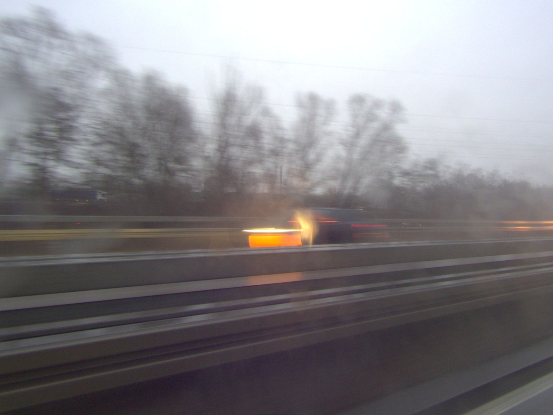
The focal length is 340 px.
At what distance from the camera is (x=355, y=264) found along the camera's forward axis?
133 inches

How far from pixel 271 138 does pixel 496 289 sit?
2965 cm

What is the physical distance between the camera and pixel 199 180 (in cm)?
1883

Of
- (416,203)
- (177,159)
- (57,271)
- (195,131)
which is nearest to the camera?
(57,271)

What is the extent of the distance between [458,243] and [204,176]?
16315mm

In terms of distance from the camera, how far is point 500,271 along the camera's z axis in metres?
4.65

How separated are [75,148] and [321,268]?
24.1 metres

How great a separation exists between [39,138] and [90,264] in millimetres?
17053

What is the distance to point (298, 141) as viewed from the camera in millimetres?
33839

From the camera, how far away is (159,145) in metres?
18.7

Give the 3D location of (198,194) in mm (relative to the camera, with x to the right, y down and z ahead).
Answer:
(-4122, -648, 17973)

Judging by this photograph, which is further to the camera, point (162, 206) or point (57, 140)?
point (57, 140)

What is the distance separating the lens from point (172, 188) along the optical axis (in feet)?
56.7

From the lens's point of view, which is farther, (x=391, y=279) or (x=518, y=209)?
(x=518, y=209)

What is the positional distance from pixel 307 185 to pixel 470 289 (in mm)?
22120

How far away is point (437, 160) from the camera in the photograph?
2660cm

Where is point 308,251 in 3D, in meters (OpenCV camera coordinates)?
(0.29, 0.38, 3.05)

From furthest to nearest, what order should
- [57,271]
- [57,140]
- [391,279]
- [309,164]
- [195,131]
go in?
[309,164] → [57,140] → [195,131] → [57,271] → [391,279]

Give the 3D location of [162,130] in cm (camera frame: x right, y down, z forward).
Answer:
(-634, -409, 1885)

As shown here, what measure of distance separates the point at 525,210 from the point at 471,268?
37.9 meters

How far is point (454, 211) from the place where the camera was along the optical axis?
27.7 meters

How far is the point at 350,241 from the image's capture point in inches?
143
